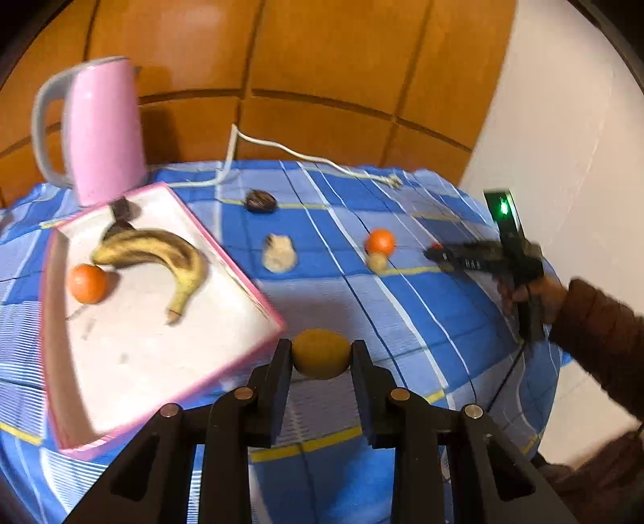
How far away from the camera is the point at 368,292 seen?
10.11 inches

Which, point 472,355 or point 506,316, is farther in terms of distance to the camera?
point 506,316

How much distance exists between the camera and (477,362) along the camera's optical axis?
21.2cm

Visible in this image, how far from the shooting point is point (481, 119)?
58.4 centimetres

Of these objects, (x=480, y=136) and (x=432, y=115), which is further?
(x=480, y=136)

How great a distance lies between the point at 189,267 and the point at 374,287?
18.8cm

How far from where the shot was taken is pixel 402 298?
0.260m

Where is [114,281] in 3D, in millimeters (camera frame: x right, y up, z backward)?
(-203, 0, -182)

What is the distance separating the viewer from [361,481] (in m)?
0.122

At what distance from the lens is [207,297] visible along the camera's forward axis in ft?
0.651

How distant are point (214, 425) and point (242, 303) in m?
0.150

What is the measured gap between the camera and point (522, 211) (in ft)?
1.857

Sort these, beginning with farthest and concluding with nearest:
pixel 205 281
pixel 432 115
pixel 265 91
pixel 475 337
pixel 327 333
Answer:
1. pixel 432 115
2. pixel 265 91
3. pixel 475 337
4. pixel 205 281
5. pixel 327 333

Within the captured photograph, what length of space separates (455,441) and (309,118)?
597 mm

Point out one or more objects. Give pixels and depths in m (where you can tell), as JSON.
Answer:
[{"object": "pink kettle", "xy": [103, 129]}, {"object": "pink-rimmed white tray", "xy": [258, 294], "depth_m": 0.178}, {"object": "small orange", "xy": [87, 283]}, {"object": "yellow lemon", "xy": [321, 359], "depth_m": 0.104}, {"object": "spotted banana", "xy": [161, 252], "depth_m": 0.189}]

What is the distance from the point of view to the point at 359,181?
0.510 metres

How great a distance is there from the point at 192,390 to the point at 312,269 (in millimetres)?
176

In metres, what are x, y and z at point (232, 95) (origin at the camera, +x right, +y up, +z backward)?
(-0.181, 0.383, -0.382)
